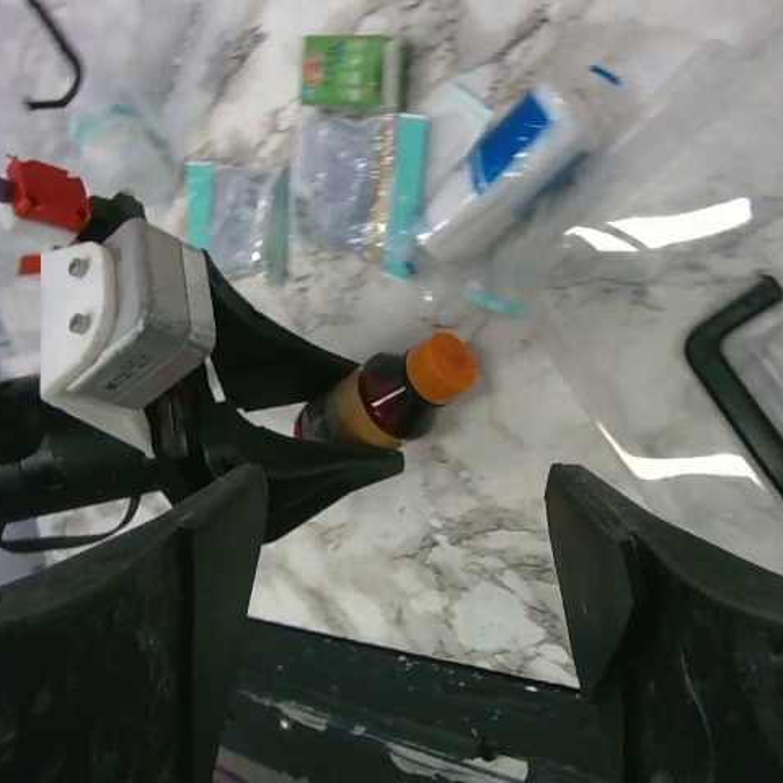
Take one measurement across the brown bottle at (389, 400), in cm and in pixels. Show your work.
True size ≈ 4.0 cm
Edges: (364, 365), (415, 437)
Size in the image = √((415 − 364)² + (437 − 365)²) = 88 px
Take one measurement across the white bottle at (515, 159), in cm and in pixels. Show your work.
True size ≈ 3.4 cm
Edges: (488, 131), (547, 192)
Size in the image = √((547 − 488)² + (192 − 131)²) = 85 px
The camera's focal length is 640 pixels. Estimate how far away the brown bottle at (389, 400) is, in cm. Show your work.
Distance = focal length × true size / size in the image = 640 × 4.0 / 88 = 29.1 cm
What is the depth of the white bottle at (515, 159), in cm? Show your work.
Distance = focal length × true size / size in the image = 640 × 3.4 / 85 = 25.6 cm
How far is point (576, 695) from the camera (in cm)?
32.1
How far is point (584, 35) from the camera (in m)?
0.259
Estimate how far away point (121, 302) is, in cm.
17.2
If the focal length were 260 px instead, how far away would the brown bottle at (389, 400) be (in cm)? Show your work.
Distance = focal length × true size / size in the image = 260 × 4.0 / 88 = 11.8 cm
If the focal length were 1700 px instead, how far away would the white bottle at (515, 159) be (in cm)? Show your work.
Distance = focal length × true size / size in the image = 1700 × 3.4 / 85 = 68.0 cm
